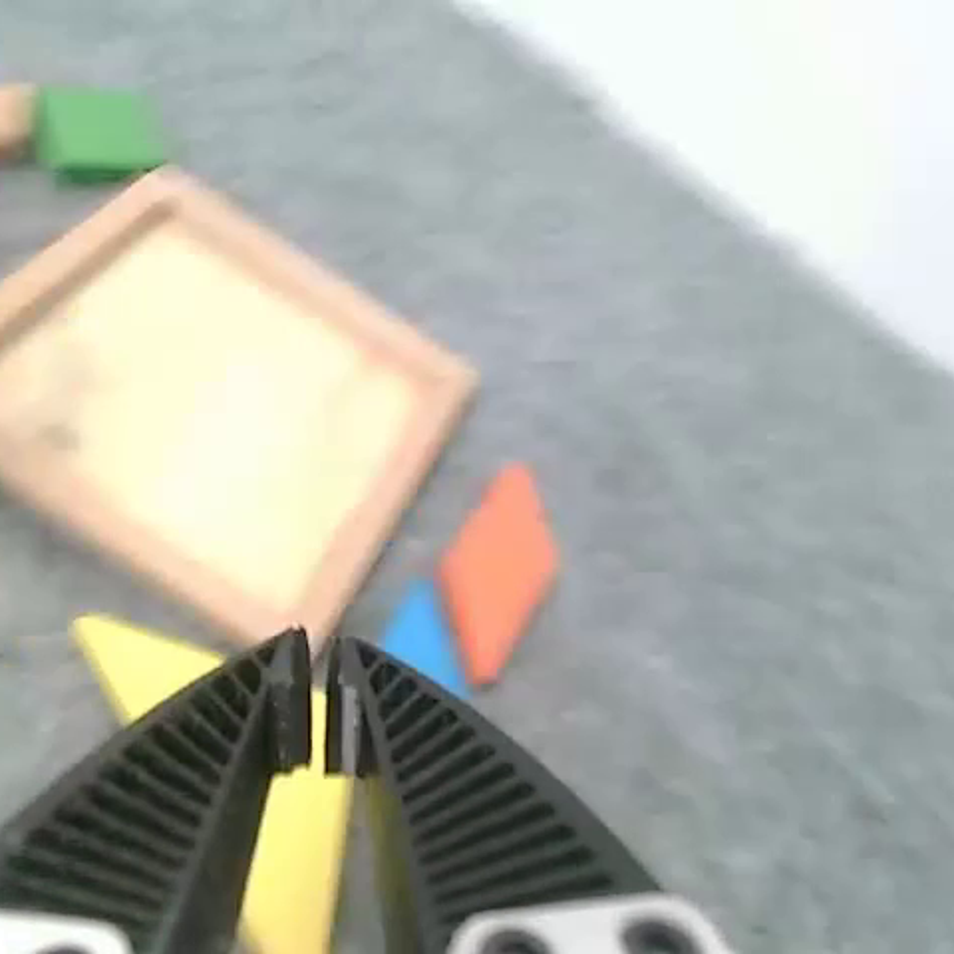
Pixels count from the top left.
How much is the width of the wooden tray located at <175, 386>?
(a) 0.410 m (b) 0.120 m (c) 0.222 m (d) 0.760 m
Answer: (b)
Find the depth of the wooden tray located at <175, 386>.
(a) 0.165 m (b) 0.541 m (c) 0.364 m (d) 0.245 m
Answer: (d)
